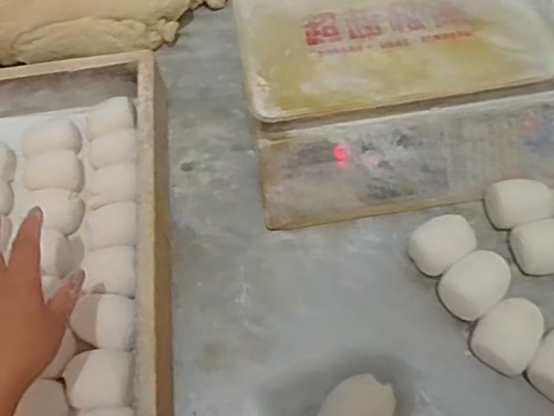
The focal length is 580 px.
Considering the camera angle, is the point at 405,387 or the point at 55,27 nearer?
the point at 405,387

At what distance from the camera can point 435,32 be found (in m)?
0.628

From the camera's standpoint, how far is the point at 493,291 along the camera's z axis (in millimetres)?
555

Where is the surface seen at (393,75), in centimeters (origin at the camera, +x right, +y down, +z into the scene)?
(12.3, -14.1, 60.7)

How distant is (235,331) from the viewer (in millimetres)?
577

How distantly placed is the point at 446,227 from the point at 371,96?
14.9 centimetres

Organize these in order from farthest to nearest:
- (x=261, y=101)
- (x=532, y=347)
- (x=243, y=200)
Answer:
(x=243, y=200) → (x=261, y=101) → (x=532, y=347)

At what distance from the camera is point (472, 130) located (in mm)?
604

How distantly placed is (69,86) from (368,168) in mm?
371

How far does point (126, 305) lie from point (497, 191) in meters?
0.379

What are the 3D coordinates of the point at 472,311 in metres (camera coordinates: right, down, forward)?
(0.181, 0.094, 0.554)

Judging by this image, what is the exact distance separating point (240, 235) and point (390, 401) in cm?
22.1

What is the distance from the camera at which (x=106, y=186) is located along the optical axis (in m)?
0.611

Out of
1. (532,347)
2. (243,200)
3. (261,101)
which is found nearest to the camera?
(532,347)

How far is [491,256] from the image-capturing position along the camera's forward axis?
559 mm

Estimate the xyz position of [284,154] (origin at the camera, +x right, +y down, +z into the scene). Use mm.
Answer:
(8, -56, 596)

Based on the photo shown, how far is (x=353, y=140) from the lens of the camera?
598 mm

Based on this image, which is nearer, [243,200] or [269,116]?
[269,116]

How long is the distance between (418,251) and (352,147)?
4.85 inches

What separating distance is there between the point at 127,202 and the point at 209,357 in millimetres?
174

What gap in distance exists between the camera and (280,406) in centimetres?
54.2

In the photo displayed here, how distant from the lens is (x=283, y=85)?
0.595 meters
